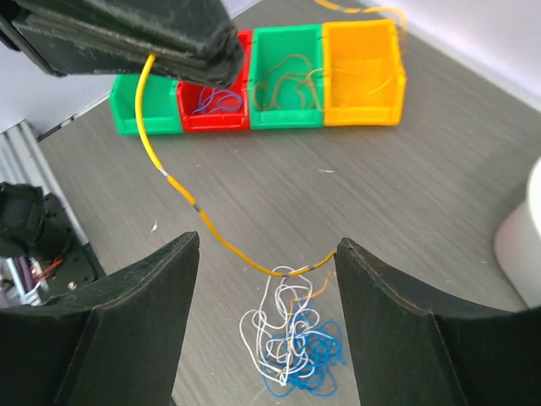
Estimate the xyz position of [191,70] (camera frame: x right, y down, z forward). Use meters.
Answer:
(-0.023, -0.037, 0.093)

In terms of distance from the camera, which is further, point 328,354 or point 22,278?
point 22,278

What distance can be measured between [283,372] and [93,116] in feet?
1.929

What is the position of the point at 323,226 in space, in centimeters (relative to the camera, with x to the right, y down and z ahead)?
(7.7, 3.5, 49.8)

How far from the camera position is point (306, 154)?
55.5 centimetres

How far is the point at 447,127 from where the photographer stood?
543mm

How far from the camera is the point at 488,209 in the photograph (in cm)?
47.7

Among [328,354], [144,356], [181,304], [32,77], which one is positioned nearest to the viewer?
[144,356]

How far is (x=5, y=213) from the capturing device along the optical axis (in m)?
0.413

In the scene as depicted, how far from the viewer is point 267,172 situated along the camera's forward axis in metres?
0.549

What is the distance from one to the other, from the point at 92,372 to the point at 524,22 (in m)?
0.691

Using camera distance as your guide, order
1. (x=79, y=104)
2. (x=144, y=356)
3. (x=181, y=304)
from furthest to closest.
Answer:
1. (x=79, y=104)
2. (x=181, y=304)
3. (x=144, y=356)

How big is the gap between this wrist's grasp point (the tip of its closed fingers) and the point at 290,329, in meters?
0.332

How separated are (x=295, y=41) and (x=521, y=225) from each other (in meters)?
0.454

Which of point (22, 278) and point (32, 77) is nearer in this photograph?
point (22, 278)

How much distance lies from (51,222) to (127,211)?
0.108 meters

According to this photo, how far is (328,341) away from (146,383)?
1.242ft

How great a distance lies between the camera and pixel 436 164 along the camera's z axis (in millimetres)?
517

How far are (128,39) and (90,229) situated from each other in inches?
21.08

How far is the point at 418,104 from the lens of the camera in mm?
569

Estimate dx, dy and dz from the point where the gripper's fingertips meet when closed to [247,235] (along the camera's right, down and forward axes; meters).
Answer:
(-0.035, 0.032, 0.358)

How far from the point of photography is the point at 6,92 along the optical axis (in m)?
0.623

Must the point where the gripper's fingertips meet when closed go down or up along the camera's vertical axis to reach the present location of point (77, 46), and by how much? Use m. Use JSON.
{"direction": "up", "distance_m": 0.068}

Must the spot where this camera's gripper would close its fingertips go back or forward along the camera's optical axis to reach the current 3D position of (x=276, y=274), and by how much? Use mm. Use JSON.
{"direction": "forward", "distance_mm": 325}

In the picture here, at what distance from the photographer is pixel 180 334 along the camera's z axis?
0.124m

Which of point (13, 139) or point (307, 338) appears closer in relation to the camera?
point (307, 338)

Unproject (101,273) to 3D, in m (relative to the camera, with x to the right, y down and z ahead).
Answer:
(-0.266, 0.111, 0.513)
